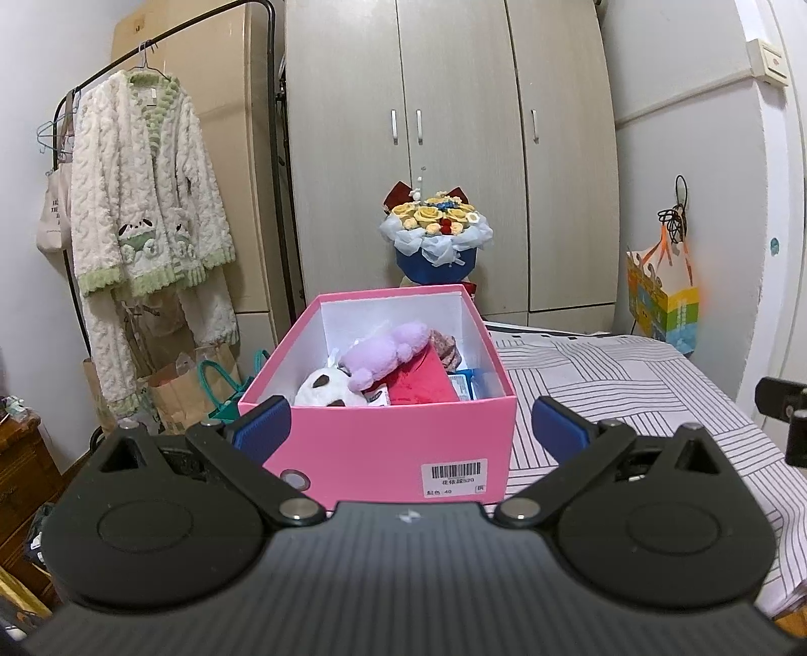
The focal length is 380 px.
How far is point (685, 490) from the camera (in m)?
0.054
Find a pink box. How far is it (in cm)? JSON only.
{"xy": [354, 454], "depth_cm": 26.0}
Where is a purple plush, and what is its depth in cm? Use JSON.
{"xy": [377, 356], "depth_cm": 39.3}
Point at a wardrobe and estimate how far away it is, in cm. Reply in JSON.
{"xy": [488, 99], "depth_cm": 98.4}
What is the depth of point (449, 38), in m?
0.919
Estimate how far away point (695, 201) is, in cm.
70.7
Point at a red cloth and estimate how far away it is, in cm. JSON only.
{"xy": [418, 381], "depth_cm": 39.6}
